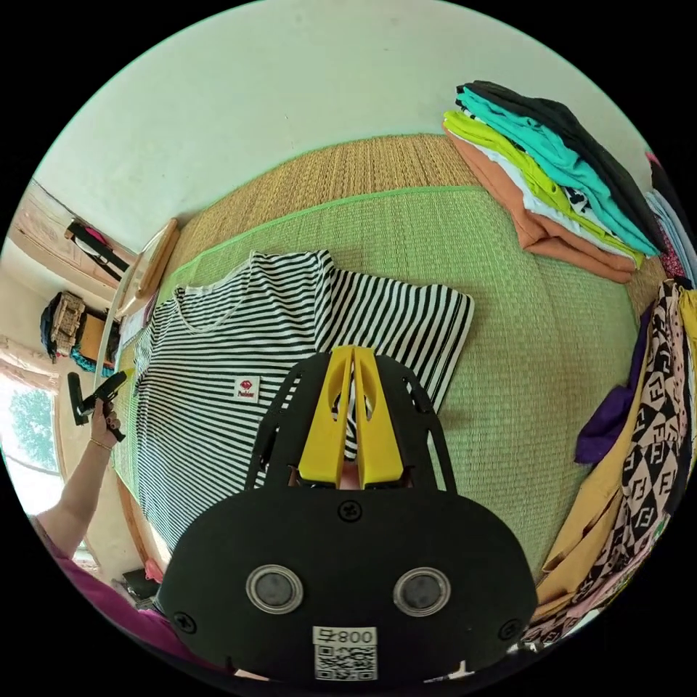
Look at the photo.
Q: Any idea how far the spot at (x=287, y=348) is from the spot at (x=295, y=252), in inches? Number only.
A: 6.9
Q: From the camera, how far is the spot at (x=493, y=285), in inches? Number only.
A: 8.2
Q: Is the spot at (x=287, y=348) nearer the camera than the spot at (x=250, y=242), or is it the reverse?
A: spot at (x=287, y=348)
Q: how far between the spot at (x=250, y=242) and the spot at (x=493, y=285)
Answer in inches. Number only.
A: 17.9
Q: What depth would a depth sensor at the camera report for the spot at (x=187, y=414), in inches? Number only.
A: 12.6
